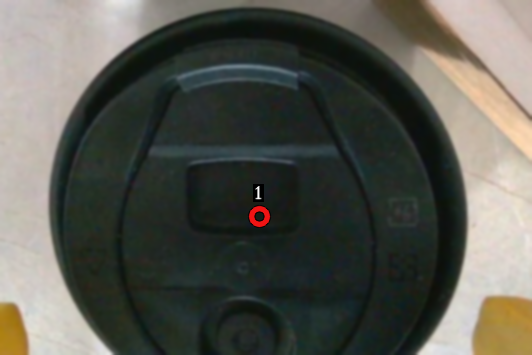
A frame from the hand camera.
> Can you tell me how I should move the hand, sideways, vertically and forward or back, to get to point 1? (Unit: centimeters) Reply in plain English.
You'd move 0.2 cm to the right, 1.9 cm up and 0.9 cm forward.
